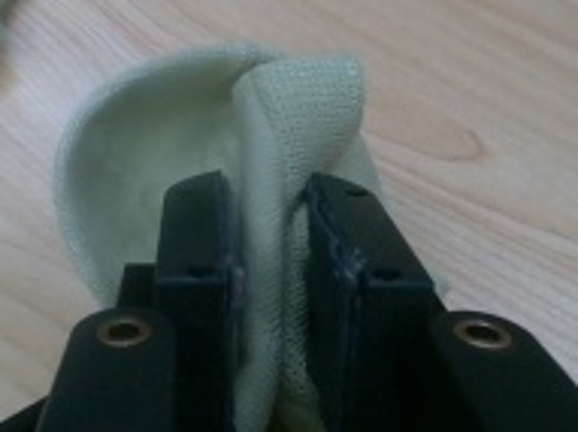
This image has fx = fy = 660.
What distance separates the spot at pixel [479, 357] from the camera? Answer in a sentence.

The camera sees the spot at pixel [479, 357] at a depth of 2.7 in.

the depth at the spot at pixel [482, 146]? Answer in a sentence.

The spot at pixel [482, 146] lies at roughly 7.6 in from the camera.

depth check: the spot at pixel [555, 64] beyond the spot at pixel [125, 415]?

Yes.

I want to know how far the spot at pixel [43, 113] is from the camera. Answer in a sentence.

From the lens, the spot at pixel [43, 113] is about 6.7 in away.

Along the viewing direction, how far away is the spot at pixel [252, 351]? Answer in a sentence.

The camera sees the spot at pixel [252, 351] at a depth of 3.4 in.

Let me know the depth of the spot at pixel [49, 49]. Answer in a sentence.

Relative to the camera, the spot at pixel [49, 49] sits at a depth of 7.1 in.

